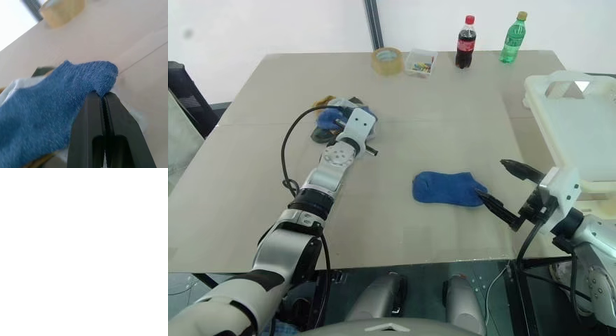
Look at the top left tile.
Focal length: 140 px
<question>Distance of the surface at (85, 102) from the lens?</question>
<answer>7.7cm.</answer>
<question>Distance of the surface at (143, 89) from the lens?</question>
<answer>12.2cm.</answer>
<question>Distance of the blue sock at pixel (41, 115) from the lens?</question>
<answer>13.0cm.</answer>
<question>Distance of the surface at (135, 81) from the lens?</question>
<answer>13.3cm.</answer>
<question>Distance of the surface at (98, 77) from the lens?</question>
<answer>9.6cm.</answer>
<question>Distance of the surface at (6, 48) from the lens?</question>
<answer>47.8cm.</answer>
